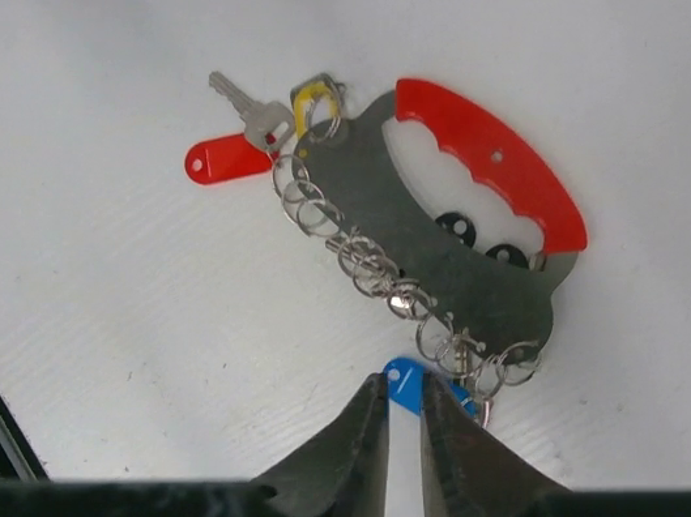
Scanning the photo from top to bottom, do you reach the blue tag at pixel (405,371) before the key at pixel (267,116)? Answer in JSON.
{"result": "no"}
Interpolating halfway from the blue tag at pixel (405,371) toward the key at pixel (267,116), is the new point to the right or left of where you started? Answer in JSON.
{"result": "left"}
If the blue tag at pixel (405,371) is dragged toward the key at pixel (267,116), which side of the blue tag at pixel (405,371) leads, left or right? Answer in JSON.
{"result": "left"}
